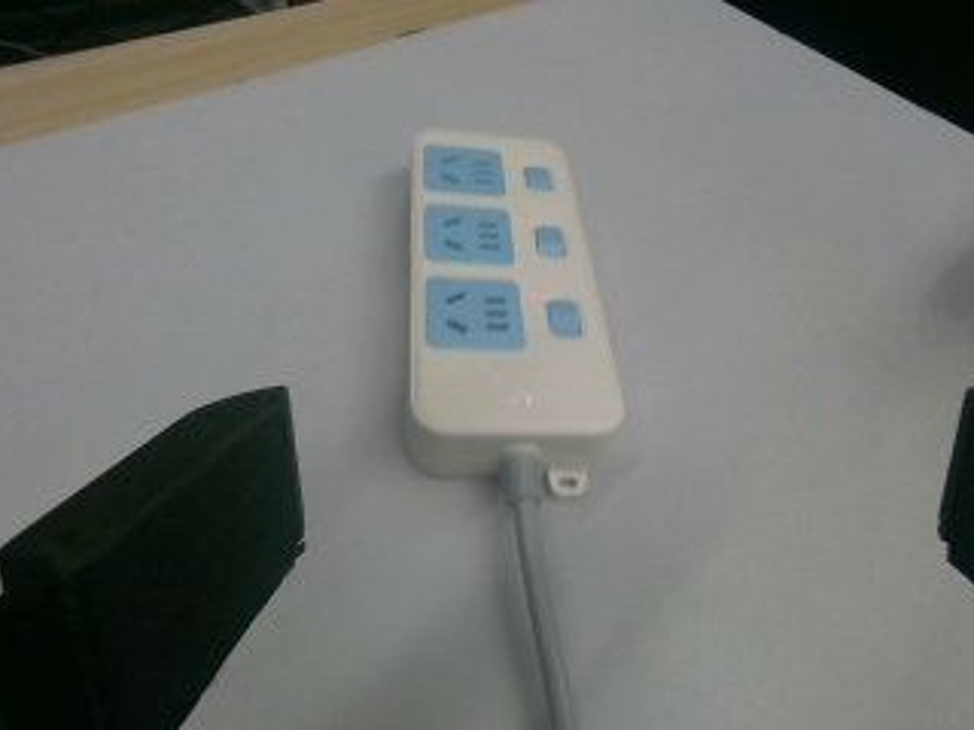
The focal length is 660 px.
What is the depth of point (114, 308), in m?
0.24
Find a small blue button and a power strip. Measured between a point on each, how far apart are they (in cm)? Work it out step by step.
Small blue button: pixel (561, 308), depth ≈ 24.8 cm
Power strip: pixel (512, 387), depth ≈ 22.1 cm
Difference in the image plane ≈ 3.3 cm
Depth difference = 24.8 − 22.1 = 2.7 cm
Distance = √(difference in the image plane² + depth difference²) = √(3.3² + 2.7²) = 4.3 cm
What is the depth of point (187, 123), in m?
0.31
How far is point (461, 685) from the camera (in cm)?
18.8
